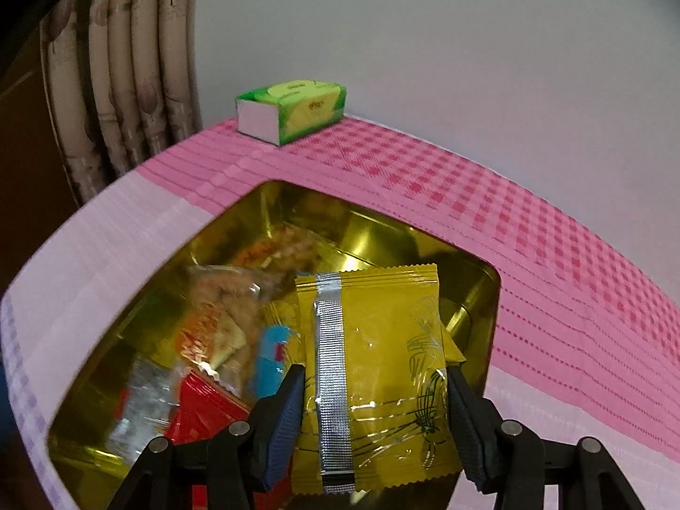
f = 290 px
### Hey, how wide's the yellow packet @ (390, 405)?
5.5 cm

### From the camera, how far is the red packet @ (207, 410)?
9.2 cm

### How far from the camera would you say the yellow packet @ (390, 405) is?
10.4 cm

